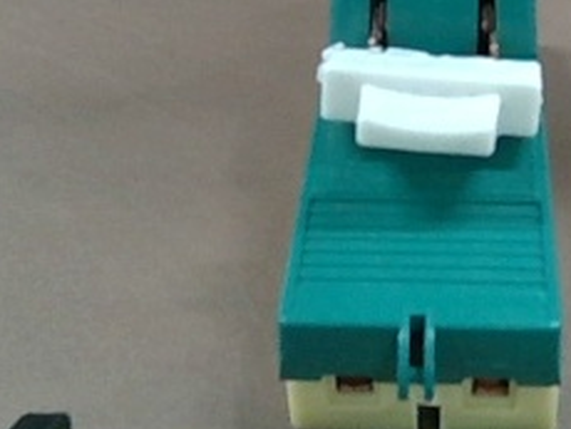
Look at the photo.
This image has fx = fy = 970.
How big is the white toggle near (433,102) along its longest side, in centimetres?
3.8 cm end to end.
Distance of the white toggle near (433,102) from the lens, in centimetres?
Roughly 16.5 cm from the viewpoint.
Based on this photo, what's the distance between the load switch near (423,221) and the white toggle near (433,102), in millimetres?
It's about 20 mm.
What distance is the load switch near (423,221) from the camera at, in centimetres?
Around 16.1 cm.
